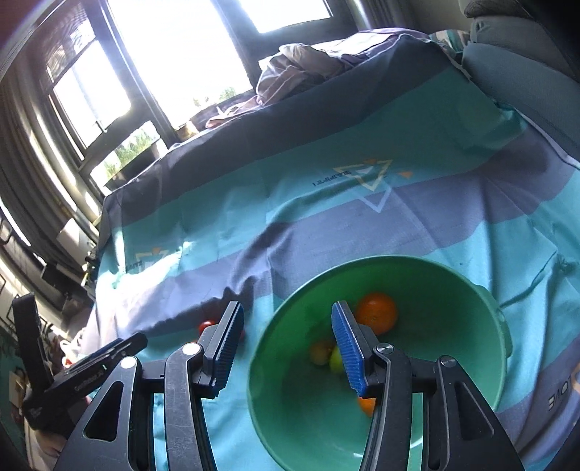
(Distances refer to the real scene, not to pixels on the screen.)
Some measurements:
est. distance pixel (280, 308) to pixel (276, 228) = 21.2 centimeters
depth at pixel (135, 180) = 56.2 centimeters
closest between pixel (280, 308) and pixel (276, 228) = pixel (280, 308)
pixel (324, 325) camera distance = 23.3 centimeters
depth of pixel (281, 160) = 52.1 centimeters
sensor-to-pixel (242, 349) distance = 26.6 centimeters
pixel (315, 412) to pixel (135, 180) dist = 74.5 centimeters
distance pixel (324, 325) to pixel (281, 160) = 42.0 centimeters
